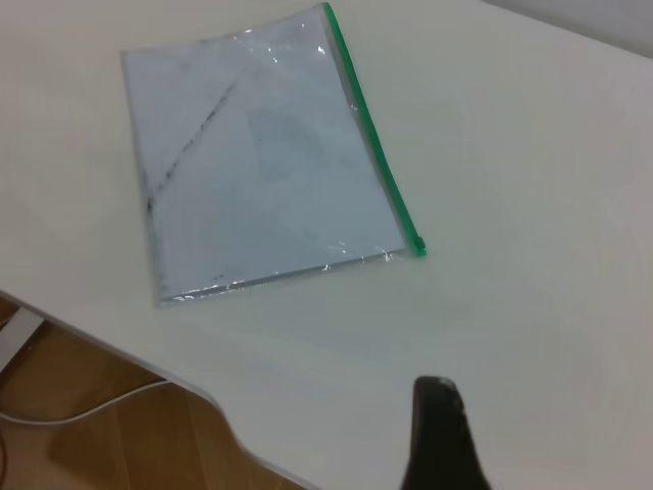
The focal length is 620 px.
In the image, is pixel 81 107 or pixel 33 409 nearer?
pixel 81 107

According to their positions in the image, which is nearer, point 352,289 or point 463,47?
point 352,289

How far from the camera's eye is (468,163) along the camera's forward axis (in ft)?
2.019

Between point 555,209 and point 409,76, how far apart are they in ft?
0.707

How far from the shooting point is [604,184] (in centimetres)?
60.9

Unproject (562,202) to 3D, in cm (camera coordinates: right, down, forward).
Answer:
(23.0, -4.5, 59.5)

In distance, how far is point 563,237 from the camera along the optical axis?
57.3 cm

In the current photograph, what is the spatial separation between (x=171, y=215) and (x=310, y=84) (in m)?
0.215

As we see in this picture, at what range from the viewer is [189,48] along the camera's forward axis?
2.250 ft

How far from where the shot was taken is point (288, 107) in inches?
25.34

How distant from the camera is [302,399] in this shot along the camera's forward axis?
48.1 cm

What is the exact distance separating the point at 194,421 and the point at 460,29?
3.163ft

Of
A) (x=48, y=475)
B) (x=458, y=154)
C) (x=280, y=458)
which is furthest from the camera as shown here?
(x=48, y=475)

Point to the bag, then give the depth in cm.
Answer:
[255,153], 60.9 cm

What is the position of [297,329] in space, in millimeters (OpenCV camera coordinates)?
(-19, 65, 512)

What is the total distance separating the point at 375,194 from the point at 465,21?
11.12 inches

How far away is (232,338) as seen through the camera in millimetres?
506

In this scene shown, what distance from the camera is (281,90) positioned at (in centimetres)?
65.7
